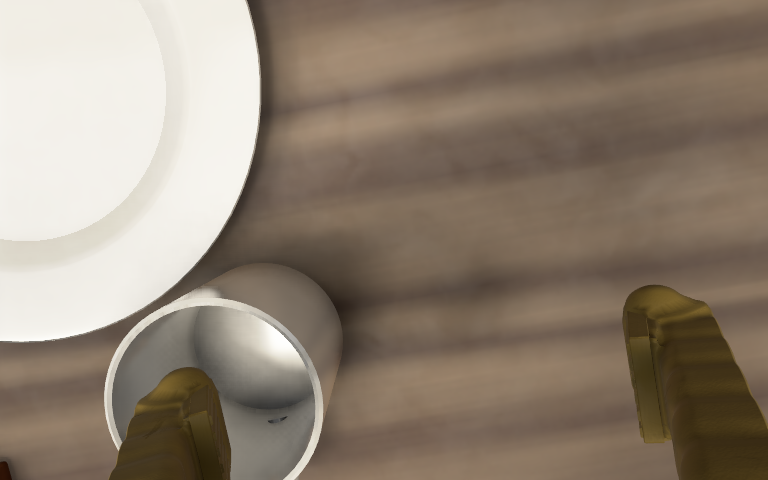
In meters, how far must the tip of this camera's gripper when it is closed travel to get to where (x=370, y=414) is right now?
0.128

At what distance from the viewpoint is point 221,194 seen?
1.036 ft

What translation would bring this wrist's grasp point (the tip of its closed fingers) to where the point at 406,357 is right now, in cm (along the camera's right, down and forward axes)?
(-0.1, 1.2, 11.3)

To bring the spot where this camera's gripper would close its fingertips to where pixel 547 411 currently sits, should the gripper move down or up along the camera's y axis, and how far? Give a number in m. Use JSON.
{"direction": "down", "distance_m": 0.041}

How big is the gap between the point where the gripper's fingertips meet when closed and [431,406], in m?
0.123

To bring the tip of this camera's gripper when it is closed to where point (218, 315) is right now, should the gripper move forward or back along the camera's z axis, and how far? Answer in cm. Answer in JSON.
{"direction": "forward", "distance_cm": 10.8}

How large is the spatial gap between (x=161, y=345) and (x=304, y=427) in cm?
7.6

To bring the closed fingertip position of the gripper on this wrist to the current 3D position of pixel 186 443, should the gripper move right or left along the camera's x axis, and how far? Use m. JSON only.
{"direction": "left", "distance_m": 0.071}

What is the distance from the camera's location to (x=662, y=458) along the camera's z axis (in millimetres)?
342

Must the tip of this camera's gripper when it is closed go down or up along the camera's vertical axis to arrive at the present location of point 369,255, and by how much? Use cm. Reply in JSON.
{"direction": "up", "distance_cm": 4.2}

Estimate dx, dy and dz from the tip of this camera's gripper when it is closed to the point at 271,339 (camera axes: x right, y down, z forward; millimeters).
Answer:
(-72, 2, 108)

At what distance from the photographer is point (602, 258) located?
329 mm

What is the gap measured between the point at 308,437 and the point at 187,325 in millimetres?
98

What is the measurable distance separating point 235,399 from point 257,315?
119 millimetres

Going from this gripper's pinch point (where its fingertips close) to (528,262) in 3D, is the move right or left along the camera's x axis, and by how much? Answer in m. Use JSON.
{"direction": "right", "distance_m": 0.062}

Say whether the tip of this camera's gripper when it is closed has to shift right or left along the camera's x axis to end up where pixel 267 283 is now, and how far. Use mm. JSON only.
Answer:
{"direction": "left", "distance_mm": 65}

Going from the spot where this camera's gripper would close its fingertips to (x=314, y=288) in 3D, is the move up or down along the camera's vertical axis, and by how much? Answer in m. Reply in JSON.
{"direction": "up", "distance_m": 0.026}

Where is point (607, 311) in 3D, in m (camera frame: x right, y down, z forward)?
(0.116, 0.037, 0.333)

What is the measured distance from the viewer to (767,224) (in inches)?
12.74

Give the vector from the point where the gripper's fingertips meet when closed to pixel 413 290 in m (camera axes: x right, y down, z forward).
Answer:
(0.002, -0.024, 0.108)
